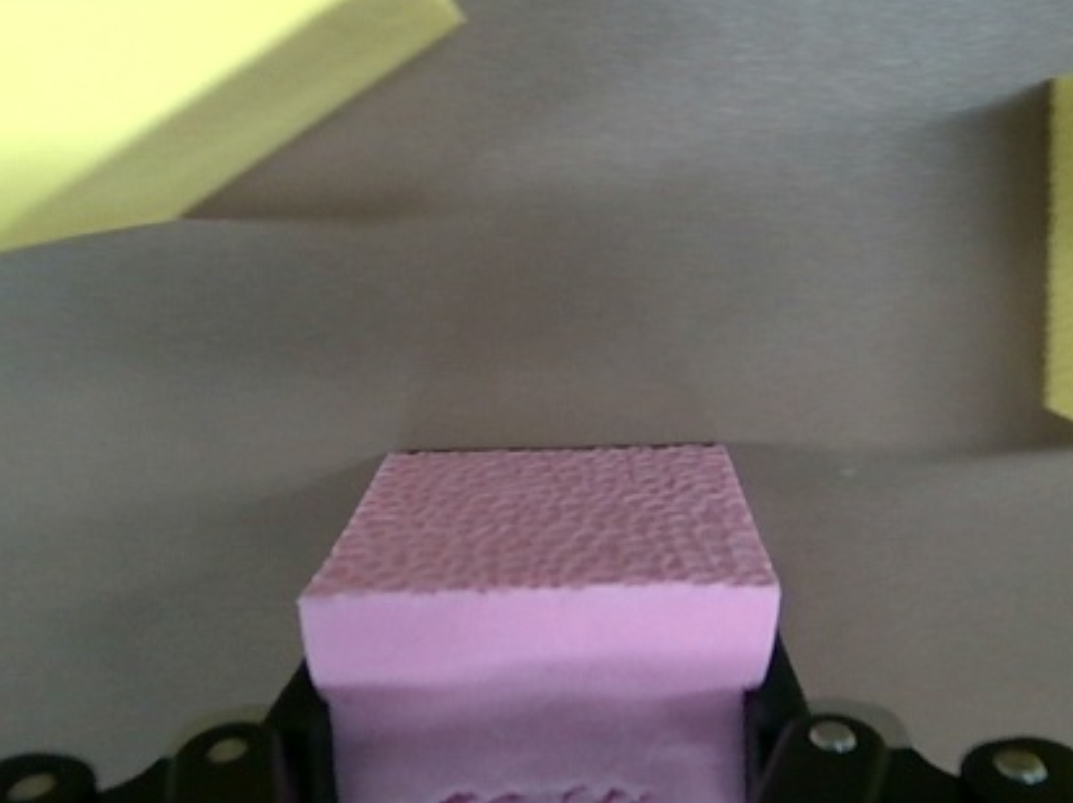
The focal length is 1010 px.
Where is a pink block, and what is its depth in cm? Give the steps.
Position in the image: (541, 627)
Edge pixels: (313, 673), (762, 673)
Size in pixels = 762 - 313 = 449 px
Real size ≈ 5.7 cm
Distance = focal length × real size / size in pixels = 1010 × 5.7 / 449 = 12.8 cm
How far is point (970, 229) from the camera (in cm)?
17.7
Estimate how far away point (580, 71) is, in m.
0.173
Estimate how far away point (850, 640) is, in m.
0.188
